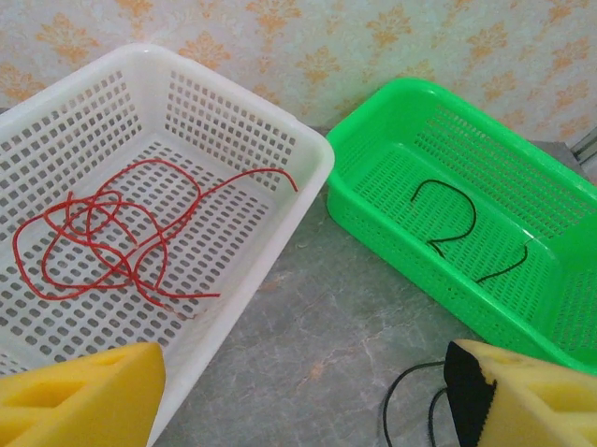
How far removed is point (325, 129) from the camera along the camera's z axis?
56.0 centimetres

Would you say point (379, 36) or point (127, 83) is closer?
point (127, 83)

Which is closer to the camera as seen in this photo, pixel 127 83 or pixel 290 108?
pixel 127 83

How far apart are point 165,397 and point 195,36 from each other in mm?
370

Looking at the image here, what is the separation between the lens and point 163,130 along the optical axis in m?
0.46

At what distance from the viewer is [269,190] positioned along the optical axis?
448 millimetres

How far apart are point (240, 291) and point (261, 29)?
0.30 metres

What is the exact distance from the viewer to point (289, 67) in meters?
0.47

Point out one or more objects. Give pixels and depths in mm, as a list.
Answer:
- white perforated plastic basket (309, 154): 395 mm
- green perforated plastic basket (373, 102): 458 mm

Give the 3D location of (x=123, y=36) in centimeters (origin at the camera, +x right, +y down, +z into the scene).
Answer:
(-19.1, -20.5, 39.8)

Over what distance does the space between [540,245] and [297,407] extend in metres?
0.42

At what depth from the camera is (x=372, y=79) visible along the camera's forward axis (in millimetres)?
502

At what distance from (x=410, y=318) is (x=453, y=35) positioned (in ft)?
1.17

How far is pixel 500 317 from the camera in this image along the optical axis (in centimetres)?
34.3

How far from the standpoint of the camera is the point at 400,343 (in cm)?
40.5

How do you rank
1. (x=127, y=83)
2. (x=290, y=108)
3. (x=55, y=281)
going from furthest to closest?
(x=290, y=108) > (x=127, y=83) > (x=55, y=281)

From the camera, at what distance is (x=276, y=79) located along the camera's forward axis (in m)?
0.48

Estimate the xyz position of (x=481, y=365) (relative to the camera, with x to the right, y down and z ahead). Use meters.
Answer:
(0.038, 0.029, 0.076)
